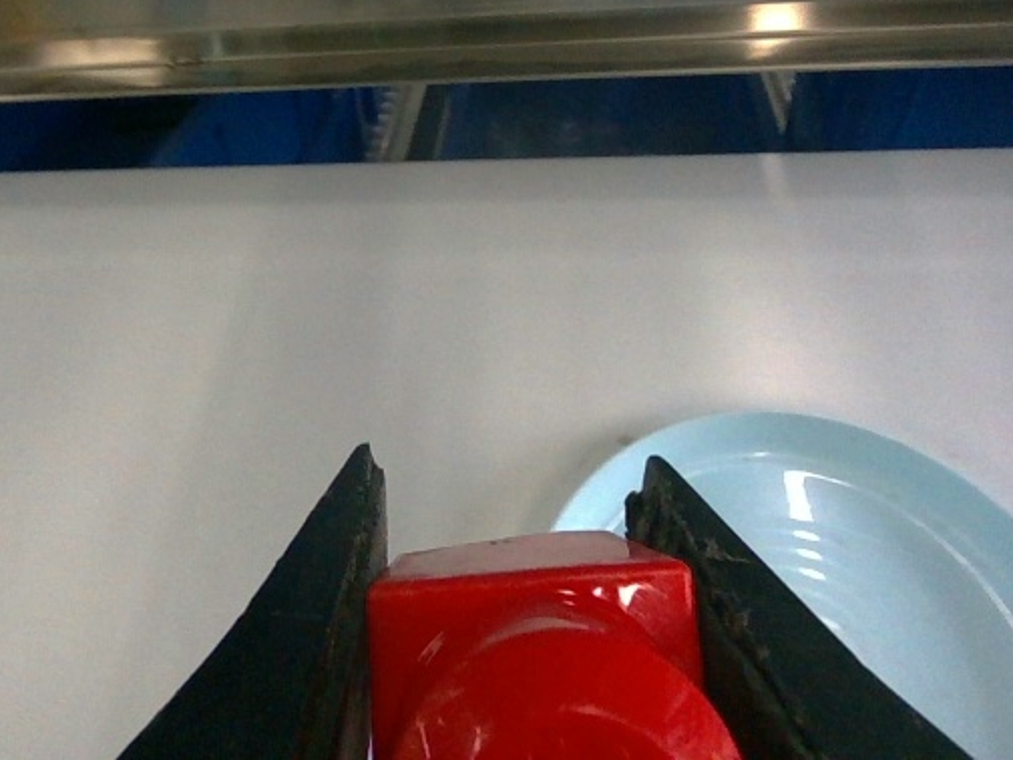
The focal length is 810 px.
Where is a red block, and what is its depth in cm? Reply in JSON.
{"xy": [551, 648], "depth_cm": 6.4}
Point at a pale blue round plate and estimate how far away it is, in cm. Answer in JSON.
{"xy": [935, 588], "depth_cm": 27.6}
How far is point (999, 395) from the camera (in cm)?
32.6
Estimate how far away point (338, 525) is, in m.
0.08
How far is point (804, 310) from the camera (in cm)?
36.3
